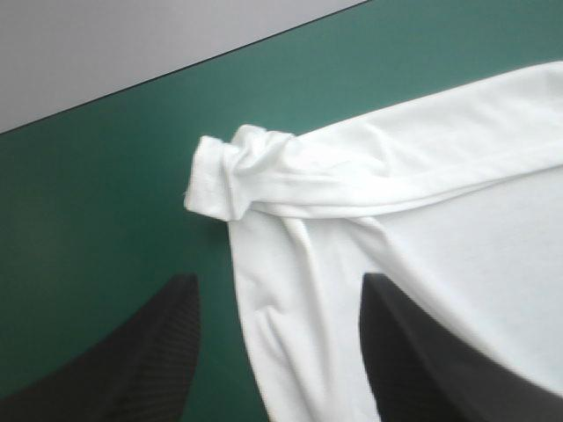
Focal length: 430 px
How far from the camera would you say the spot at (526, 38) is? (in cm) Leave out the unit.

37.4

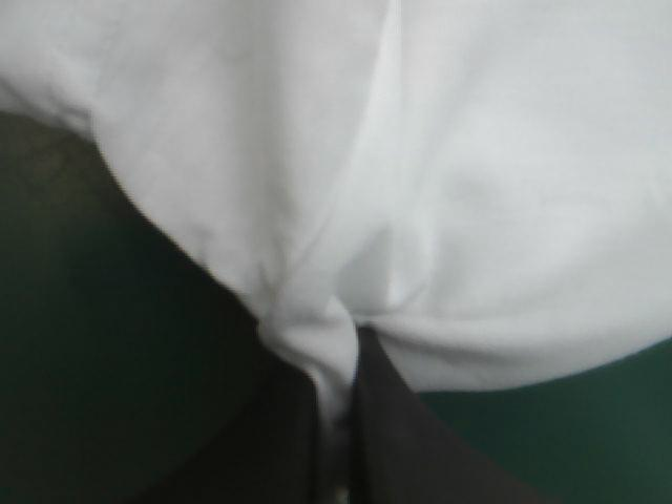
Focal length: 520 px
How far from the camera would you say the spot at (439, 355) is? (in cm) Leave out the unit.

10.8

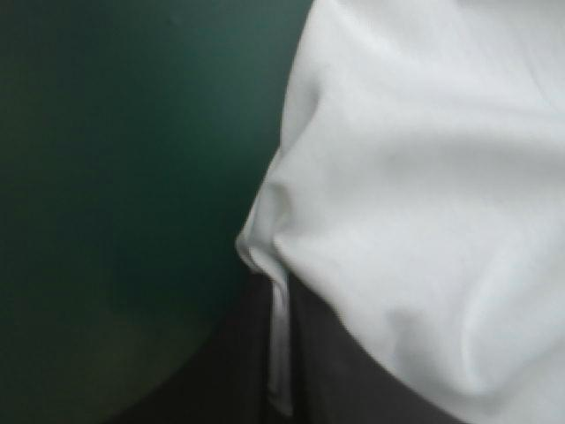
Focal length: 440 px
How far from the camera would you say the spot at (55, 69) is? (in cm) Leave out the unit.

11.5

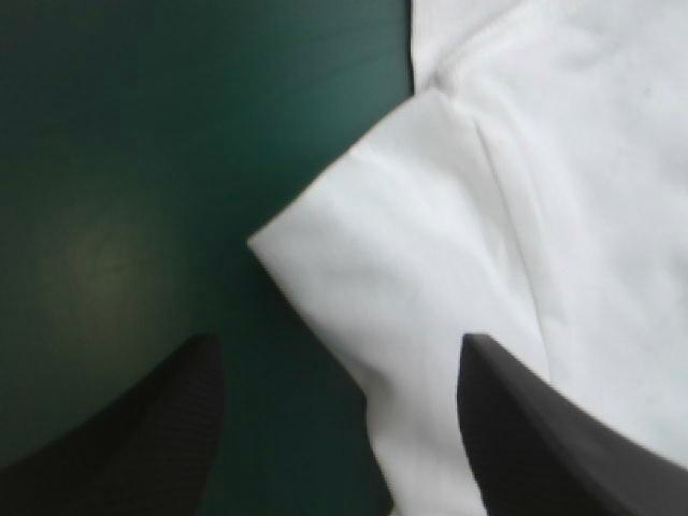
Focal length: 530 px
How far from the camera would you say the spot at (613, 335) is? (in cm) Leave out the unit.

18.0

